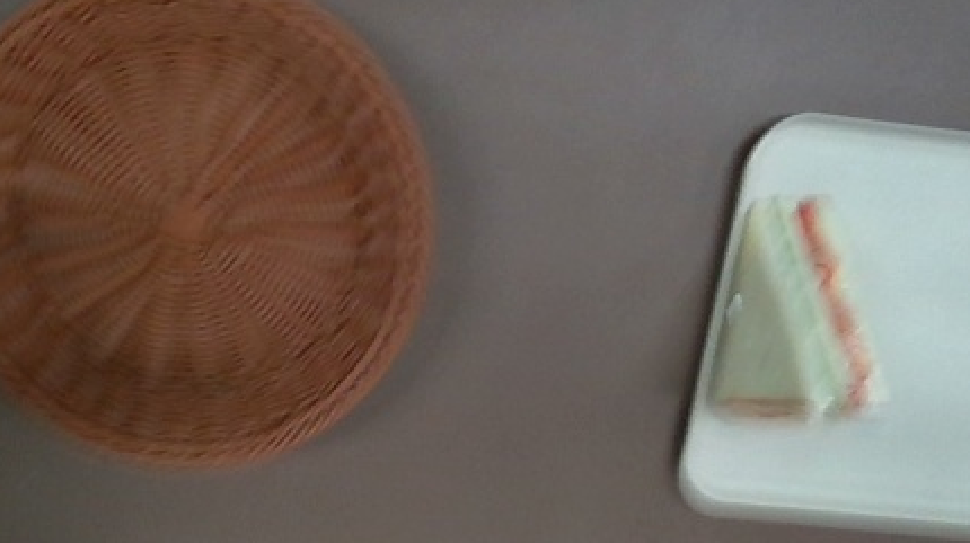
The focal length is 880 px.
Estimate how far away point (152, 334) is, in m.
0.563
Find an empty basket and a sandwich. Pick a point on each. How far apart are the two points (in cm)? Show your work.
Empty basket: pixel (174, 208), depth ≈ 54.5 cm
Sandwich: pixel (792, 321), depth ≈ 55.3 cm
Gap across the image ≈ 39.6 cm
Depth gap = 55.3 - 54.5 = 0.8 cm
Distance = √(gap across the image² + depth gap²) = √(39.6² + 0.8²) = 39.6 cm
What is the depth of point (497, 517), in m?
0.612
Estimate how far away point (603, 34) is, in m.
0.538
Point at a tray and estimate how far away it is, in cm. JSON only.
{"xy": [962, 422], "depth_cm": 60.0}
